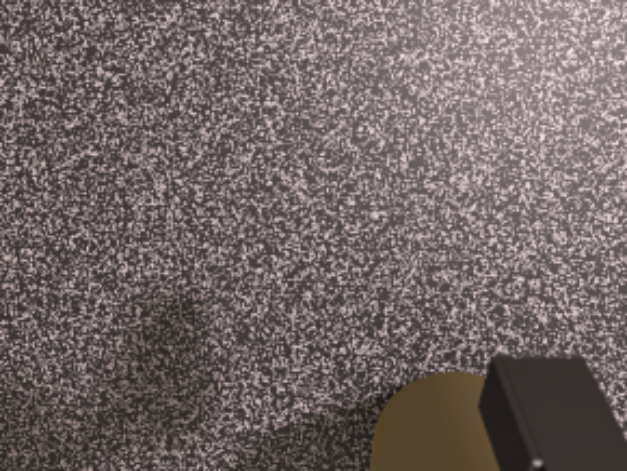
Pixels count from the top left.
So how far away from us is the point at [498, 85] in this picture?
30.8 centimeters.
Is the point at [617, 467] nearer than 20 centimeters to the camera or not?
Yes.
the depth at the point at [587, 1]?
30.2 centimeters.
